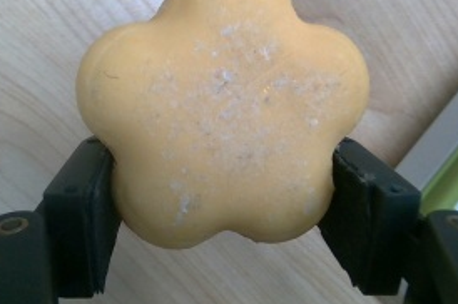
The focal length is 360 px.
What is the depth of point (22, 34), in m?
0.12
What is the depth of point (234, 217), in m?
0.08
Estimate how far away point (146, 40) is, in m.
0.07
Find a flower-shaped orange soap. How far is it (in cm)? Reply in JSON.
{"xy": [221, 106], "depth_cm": 7.2}
